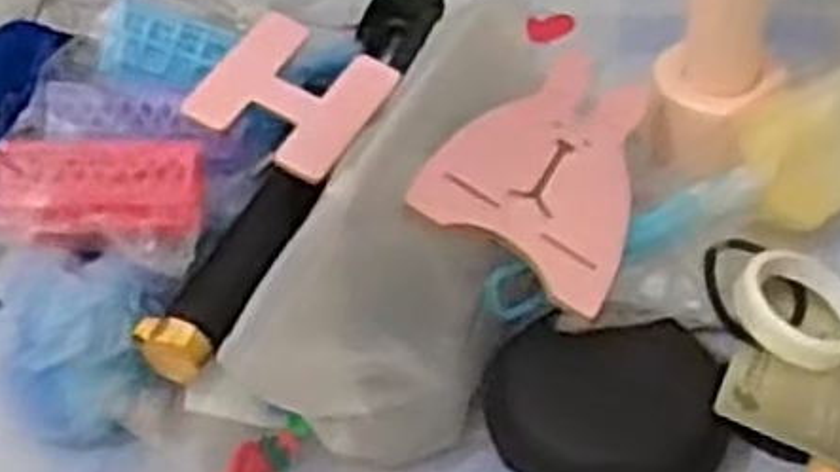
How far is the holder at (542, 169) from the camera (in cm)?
49.0
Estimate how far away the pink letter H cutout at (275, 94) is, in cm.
49.0
